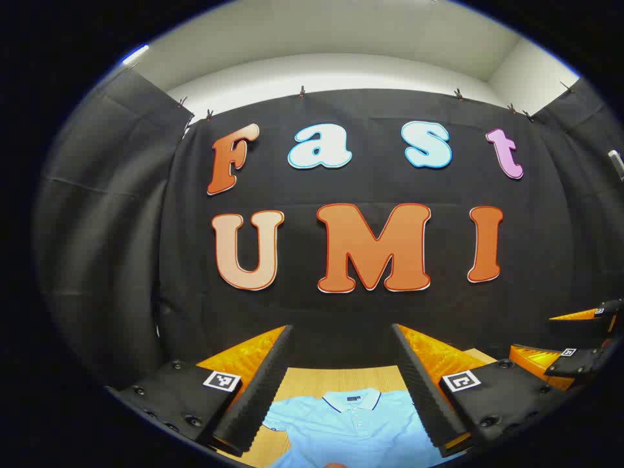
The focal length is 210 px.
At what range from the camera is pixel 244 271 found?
0.783 meters

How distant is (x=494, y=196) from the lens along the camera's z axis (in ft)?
1.859

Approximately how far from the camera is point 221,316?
0.775 meters

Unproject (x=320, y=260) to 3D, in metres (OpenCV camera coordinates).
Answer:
(0.027, 0.106, 0.711)

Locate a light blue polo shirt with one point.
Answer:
(349, 426)

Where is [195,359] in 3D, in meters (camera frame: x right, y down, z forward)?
(-0.594, 0.663, 0.709)

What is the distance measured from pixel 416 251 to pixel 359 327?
37.0 cm

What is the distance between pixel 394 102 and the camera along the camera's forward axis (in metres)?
0.734

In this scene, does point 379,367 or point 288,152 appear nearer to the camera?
point 379,367

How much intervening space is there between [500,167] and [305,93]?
105.9cm

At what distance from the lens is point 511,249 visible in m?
0.525

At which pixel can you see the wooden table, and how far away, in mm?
[342,377], 600 mm

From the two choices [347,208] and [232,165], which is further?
[232,165]

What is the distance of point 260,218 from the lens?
79.1 cm

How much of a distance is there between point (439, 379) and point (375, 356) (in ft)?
2.555

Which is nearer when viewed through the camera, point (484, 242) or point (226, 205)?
point (484, 242)

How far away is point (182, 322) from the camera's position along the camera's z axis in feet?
2.464

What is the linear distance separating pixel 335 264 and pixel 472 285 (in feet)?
1.685

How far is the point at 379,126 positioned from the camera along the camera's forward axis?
73.8 centimetres
